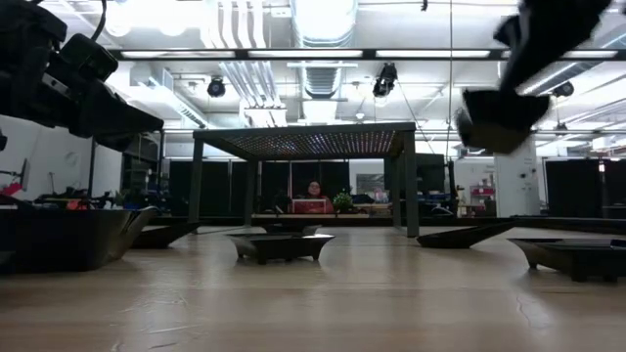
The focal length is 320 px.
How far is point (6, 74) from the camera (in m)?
0.362
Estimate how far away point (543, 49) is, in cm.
30.2
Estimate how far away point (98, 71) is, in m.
0.398
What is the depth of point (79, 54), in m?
0.372
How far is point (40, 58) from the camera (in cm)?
29.7
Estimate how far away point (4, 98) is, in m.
0.359
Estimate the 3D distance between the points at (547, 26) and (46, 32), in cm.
54.9
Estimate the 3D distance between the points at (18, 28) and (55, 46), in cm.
3.9
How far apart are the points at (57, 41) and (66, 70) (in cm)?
7.5
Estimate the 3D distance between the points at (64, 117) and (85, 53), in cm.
8.0
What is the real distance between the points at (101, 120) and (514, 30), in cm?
46.1
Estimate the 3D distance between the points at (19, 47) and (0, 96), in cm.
6.1
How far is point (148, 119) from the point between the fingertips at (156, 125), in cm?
1.1
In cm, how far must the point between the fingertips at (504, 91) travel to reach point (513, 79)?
1.4
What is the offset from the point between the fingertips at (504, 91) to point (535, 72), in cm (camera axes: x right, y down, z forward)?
1.9, -1.3, -1.9
